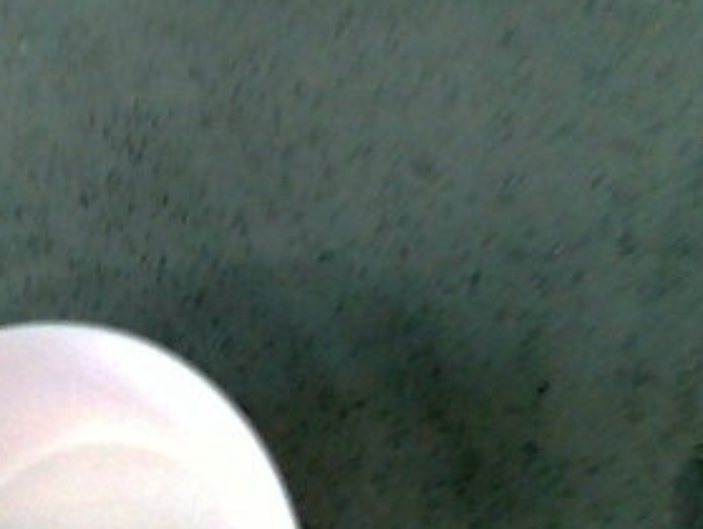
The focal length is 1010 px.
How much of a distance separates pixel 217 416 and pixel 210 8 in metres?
0.144

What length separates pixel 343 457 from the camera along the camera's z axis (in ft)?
0.765

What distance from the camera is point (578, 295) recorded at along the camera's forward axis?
0.240 metres

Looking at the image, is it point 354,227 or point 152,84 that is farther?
point 152,84

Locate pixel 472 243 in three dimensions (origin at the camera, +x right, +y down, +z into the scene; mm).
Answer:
(28, -5, 249)

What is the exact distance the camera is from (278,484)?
0.186m

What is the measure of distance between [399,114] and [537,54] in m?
0.038

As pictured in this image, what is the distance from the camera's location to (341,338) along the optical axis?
0.245 meters

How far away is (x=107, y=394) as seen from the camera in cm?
21.5

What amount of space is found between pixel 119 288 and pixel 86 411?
4.6 centimetres

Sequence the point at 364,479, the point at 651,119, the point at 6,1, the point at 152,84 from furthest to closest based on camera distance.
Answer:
the point at 6,1 > the point at 152,84 > the point at 651,119 > the point at 364,479

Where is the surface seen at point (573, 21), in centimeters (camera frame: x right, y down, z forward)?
(5.6, -6.3, 27.0)

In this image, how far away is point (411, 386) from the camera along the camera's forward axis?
0.237m

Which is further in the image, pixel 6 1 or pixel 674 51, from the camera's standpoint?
pixel 6 1

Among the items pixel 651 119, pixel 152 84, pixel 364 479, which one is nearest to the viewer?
pixel 364 479

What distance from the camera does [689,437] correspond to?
0.737 feet

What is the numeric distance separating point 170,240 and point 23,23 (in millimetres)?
97

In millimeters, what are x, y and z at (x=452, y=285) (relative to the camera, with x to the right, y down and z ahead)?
(23, 5, 246)

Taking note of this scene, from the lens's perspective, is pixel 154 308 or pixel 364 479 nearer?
pixel 364 479

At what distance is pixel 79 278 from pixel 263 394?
0.062m

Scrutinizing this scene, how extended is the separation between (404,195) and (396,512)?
7.9 centimetres

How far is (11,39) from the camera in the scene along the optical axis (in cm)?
30.1

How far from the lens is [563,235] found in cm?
24.7
